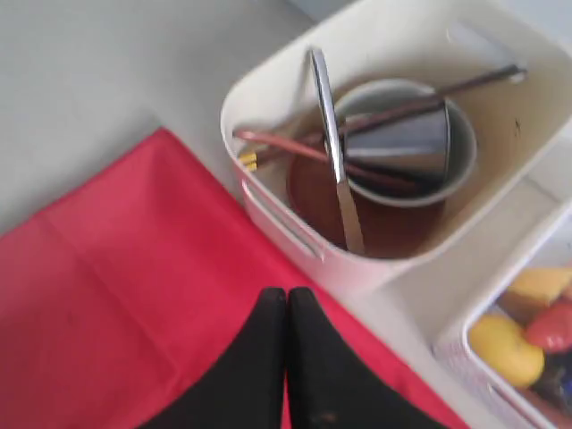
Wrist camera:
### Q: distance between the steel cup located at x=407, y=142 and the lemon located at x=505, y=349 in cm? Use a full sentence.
The steel cup located at x=407, y=142 and the lemon located at x=505, y=349 sit about 16.6 centimeters from each other.

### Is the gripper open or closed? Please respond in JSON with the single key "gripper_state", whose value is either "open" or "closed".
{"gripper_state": "closed"}

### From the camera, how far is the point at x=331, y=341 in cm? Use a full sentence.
From where the picture was taken, the point at x=331, y=341 is about 8.8 centimeters away.

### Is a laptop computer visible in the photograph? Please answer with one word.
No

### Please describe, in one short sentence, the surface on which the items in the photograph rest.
The items rest on a plain, light grey surface.

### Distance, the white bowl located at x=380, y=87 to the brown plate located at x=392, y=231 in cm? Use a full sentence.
Measured in 3D, the distance from the white bowl located at x=380, y=87 to the brown plate located at x=392, y=231 is 12.2 centimeters.

